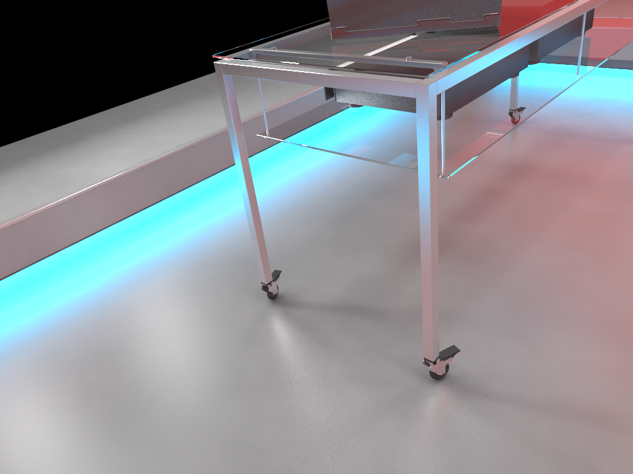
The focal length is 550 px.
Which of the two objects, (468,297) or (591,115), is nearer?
(468,297)

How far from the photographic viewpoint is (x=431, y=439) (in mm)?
1098

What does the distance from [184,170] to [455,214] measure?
3.27 ft

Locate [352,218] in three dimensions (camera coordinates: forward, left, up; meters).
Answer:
(1.91, -0.12, 0.06)

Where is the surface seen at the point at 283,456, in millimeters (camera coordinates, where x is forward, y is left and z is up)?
(1107, 67, -444)

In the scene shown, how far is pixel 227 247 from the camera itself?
185cm

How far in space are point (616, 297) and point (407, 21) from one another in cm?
88

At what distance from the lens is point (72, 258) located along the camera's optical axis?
1.91 m

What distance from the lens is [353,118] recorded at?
1364 millimetres

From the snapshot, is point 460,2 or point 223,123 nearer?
point 460,2

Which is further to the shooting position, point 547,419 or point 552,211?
point 552,211

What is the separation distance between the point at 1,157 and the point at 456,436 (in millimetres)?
2000

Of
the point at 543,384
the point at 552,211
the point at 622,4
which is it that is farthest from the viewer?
the point at 622,4

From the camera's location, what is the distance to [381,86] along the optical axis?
0.94 metres

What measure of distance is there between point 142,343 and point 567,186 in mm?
1499

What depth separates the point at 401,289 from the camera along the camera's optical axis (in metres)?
1.53

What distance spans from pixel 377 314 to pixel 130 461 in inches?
27.0

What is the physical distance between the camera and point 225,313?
5.04 ft

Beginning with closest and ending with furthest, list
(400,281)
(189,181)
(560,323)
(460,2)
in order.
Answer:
(460,2) < (560,323) < (400,281) < (189,181)

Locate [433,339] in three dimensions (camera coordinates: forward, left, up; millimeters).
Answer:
(1144, -243, -214)

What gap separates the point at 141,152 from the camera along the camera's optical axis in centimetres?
203

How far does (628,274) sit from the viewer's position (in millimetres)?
1468

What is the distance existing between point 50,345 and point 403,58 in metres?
1.21
